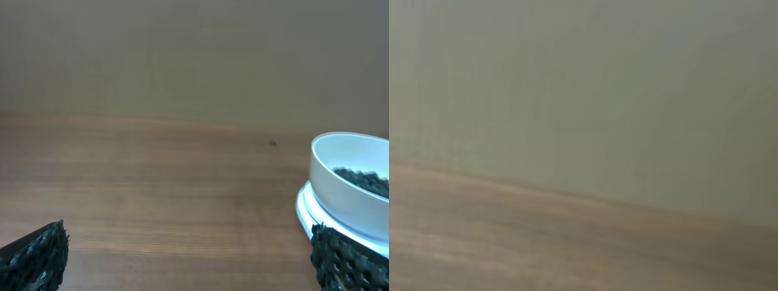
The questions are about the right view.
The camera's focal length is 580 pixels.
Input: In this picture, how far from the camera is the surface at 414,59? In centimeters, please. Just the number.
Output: 61.3
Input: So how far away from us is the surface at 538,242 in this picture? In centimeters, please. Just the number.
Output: 52.6
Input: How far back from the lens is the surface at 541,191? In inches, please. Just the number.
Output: 25.0
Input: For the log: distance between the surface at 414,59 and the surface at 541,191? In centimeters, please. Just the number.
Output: 19.1
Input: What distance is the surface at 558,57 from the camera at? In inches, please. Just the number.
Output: 23.5
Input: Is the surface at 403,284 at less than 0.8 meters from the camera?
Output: Yes
